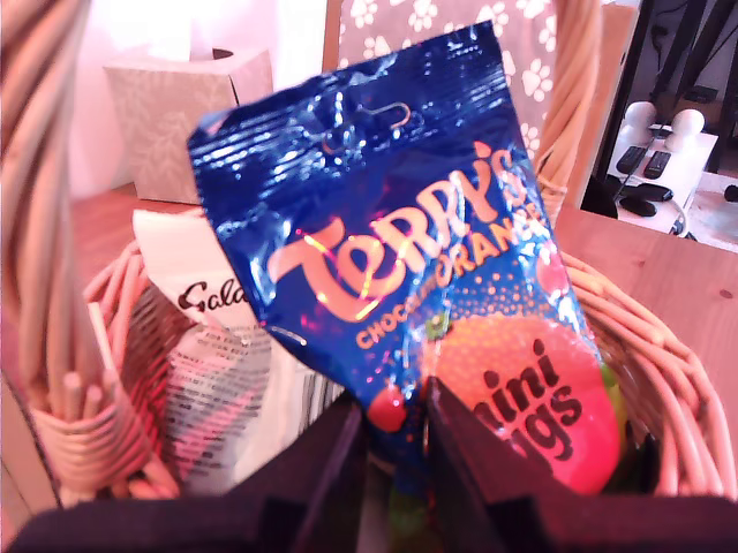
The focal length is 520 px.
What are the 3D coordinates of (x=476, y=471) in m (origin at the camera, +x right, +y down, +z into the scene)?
(0.016, 0.031, 0.086)

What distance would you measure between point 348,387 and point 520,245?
0.065 meters

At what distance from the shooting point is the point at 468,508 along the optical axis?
0.275 ft

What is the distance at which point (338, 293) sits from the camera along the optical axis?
11.6cm

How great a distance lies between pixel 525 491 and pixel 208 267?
148 mm

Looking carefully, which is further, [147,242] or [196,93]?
[196,93]

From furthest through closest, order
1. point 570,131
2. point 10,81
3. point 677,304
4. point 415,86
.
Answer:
1. point 677,304
2. point 570,131
3. point 415,86
4. point 10,81

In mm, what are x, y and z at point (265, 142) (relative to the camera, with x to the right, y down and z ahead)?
(-25, -31, 116)

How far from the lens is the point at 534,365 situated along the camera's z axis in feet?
0.480

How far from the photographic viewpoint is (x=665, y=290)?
384mm

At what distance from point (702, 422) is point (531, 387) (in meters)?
0.049

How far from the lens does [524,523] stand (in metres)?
0.061

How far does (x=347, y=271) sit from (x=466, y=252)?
38 mm

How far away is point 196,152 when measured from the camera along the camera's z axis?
11.0 centimetres

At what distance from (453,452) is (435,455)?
0.015 metres

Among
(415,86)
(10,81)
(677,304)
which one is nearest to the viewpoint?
(10,81)

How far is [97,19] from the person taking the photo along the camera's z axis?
0.436 meters

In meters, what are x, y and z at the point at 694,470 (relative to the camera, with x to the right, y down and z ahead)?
(0.080, 0.047, 0.131)

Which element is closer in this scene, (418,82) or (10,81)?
(10,81)

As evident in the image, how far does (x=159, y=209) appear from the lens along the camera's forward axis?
18.68 inches

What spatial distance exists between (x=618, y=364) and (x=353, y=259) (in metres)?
0.113

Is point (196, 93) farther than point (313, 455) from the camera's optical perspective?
Yes

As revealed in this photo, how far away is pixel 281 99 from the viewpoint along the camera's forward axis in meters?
0.117
